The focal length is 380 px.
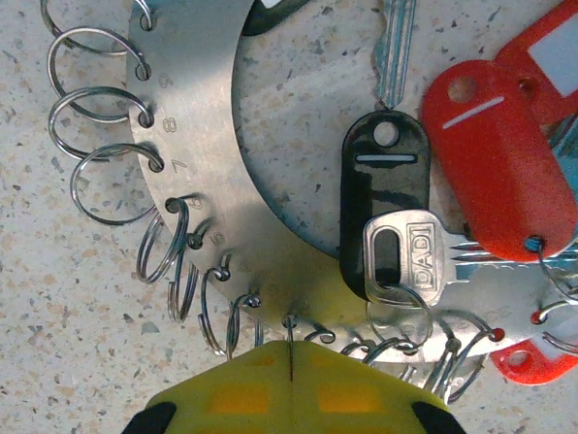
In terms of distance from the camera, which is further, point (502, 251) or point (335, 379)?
point (502, 251)

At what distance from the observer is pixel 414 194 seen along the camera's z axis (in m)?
0.098

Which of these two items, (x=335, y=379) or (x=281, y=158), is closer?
(x=335, y=379)

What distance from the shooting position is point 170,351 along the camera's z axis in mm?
114

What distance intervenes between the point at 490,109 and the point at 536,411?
89 mm

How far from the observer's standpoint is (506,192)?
89 millimetres

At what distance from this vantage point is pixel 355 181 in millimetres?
98

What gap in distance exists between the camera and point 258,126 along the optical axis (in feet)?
0.326

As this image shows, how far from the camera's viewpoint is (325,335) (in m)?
0.109

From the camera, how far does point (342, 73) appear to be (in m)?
0.095

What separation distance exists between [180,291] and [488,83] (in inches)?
3.80

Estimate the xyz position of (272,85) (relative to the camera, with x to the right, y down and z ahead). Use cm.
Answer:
(-0.4, -3.3, 9.7)

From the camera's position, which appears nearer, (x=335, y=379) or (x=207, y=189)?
(x=335, y=379)

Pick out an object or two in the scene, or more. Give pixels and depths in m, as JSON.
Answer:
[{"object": "red tag", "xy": [498, 166], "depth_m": 0.089}, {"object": "curved steel plate", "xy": [199, 129], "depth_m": 0.100}, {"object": "black tag", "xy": [385, 191], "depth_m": 0.098}]

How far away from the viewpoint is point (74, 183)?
4.08 inches

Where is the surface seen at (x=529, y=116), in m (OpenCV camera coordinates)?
(0.056, -0.023, 0.088)

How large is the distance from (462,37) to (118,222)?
3.99 inches
